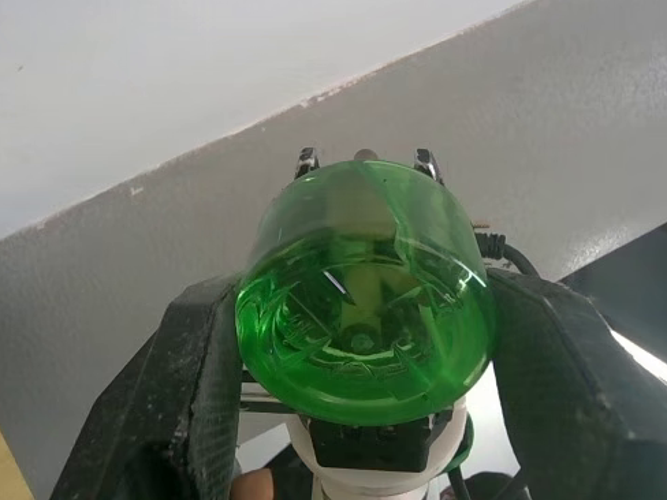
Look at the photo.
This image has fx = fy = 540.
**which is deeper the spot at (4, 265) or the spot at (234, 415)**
the spot at (4, 265)

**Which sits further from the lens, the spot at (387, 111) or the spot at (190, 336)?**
the spot at (387, 111)

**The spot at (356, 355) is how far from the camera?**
94 mm

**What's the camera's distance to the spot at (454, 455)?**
237 mm

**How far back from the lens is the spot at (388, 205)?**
93 mm

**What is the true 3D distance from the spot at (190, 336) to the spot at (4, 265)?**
727 mm

